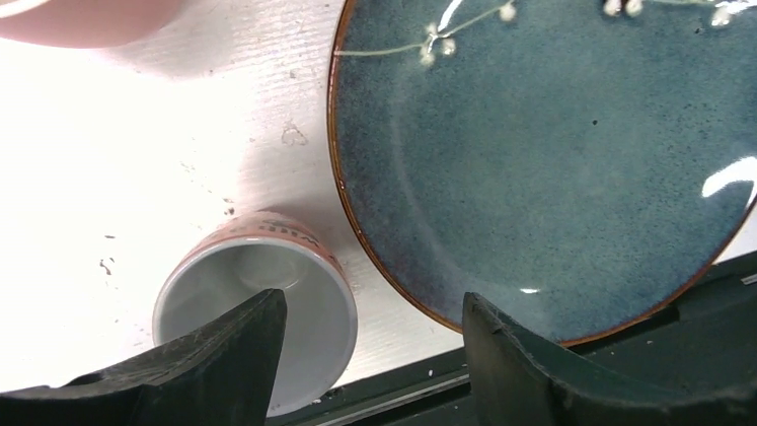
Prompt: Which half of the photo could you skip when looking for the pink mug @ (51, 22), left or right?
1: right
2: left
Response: 1

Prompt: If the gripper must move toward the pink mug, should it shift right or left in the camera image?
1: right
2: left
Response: 2

